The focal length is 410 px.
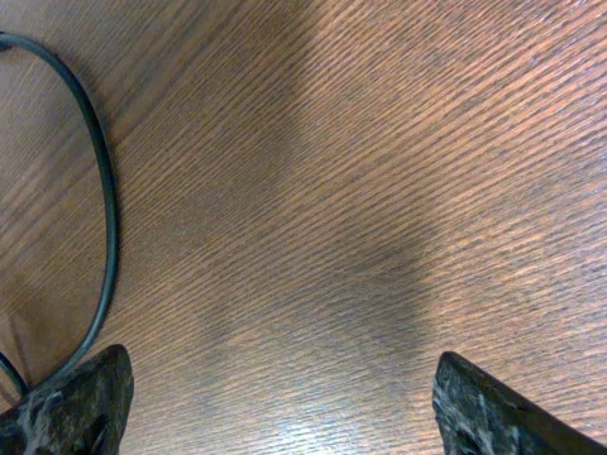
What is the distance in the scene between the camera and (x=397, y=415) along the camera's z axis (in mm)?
145

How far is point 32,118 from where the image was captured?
8.56 inches

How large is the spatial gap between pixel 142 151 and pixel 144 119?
14 millimetres

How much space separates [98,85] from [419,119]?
0.150 metres

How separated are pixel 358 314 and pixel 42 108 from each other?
0.645 ft

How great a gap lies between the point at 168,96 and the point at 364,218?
0.322 ft

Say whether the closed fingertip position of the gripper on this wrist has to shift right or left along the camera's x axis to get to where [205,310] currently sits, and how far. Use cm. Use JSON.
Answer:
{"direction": "left", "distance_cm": 3.9}

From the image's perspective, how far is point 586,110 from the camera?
10.7cm

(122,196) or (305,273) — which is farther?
(122,196)

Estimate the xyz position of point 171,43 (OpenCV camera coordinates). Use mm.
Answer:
(-54, -76, 165)

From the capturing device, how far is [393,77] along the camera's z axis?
0.419ft

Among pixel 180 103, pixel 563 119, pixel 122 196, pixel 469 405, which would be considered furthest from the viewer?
pixel 122 196

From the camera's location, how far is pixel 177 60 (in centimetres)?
16.5

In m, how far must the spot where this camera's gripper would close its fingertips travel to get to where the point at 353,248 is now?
0.059

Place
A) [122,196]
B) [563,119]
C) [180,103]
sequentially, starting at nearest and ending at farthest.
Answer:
[563,119] → [180,103] → [122,196]

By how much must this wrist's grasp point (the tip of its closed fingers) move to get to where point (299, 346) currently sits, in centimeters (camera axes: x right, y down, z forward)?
(0.2, 1.2, 6.5)

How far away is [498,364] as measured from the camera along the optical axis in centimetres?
12.7

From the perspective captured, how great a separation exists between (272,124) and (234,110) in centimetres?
1.8

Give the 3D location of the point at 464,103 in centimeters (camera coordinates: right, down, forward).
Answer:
(4.6, -3.6, 12.0)

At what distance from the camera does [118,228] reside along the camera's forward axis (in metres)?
0.198

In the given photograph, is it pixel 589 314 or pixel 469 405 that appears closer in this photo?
pixel 469 405

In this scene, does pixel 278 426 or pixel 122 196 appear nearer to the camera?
pixel 278 426

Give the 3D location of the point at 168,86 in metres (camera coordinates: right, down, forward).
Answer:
(-0.057, -0.059, 0.169)

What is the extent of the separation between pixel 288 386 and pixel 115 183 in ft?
0.405

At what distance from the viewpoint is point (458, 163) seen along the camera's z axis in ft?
0.404

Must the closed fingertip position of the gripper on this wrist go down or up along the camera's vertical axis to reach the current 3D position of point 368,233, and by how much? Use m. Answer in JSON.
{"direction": "up", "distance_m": 0.033}

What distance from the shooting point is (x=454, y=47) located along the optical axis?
0.389 ft
